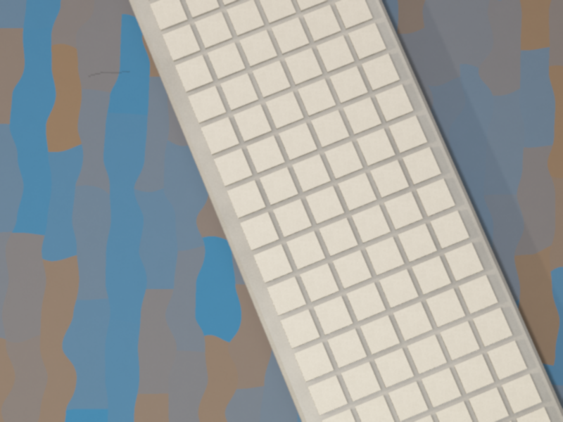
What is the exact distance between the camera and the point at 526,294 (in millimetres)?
823

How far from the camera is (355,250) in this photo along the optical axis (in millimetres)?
813

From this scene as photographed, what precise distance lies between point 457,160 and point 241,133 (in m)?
0.121

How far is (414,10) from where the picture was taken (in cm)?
85.3

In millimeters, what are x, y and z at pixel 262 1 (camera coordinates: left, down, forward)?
(11, -116, 836)

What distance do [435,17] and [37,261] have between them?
26.1 centimetres

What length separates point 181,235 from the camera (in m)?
0.828

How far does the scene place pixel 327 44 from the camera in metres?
0.831

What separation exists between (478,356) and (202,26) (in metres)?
0.235

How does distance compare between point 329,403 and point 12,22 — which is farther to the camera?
point 12,22

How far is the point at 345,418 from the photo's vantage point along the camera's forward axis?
79.4 centimetres

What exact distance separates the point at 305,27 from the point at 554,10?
5.60 inches

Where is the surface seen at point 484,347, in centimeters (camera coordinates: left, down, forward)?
(-10.8, 7.2, 80.4)

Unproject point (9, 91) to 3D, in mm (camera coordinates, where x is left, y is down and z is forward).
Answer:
(152, -67, 843)

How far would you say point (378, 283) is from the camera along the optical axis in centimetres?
81.0

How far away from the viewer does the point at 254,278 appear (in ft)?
2.658

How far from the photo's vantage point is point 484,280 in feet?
2.650

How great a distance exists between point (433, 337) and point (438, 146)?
0.105 m

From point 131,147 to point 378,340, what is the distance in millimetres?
174
